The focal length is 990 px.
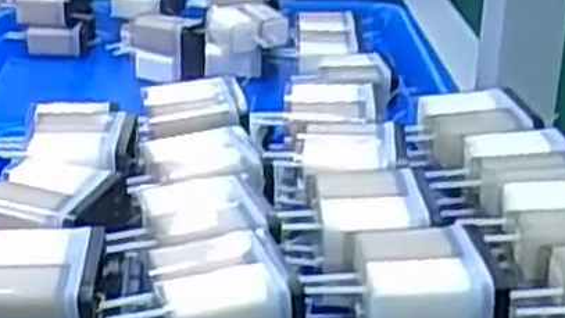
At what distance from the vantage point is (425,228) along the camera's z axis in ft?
1.285

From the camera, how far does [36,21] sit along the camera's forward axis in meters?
0.765

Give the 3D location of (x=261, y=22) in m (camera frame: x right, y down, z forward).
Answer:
(-0.015, -0.096, 0.702)

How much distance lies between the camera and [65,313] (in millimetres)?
345

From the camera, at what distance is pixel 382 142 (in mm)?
460

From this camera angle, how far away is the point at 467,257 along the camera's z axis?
0.372 meters

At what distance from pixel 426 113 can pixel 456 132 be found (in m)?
0.021

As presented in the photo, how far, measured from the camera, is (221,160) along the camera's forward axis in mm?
441

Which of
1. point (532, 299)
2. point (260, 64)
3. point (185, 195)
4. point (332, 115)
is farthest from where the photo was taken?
point (260, 64)

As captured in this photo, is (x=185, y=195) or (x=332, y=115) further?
(x=332, y=115)

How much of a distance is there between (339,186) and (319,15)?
1.208 ft

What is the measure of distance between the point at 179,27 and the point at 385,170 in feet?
0.973

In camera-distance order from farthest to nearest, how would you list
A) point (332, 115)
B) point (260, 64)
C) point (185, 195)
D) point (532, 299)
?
point (260, 64) → point (332, 115) → point (185, 195) → point (532, 299)

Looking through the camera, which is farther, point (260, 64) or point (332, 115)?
point (260, 64)

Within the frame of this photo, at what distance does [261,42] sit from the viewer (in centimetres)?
70.4

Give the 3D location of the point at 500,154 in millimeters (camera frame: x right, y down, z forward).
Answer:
(95, -2, 457)

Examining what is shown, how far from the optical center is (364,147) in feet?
1.494

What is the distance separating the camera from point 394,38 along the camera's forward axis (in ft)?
2.683

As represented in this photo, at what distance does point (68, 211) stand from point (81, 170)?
3.4 centimetres

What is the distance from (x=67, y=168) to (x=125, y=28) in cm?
34.2

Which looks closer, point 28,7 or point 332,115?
point 332,115

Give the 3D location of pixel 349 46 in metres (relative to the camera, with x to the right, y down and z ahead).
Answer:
(0.049, -0.084, 0.750)

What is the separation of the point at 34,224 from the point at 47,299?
4.8 cm
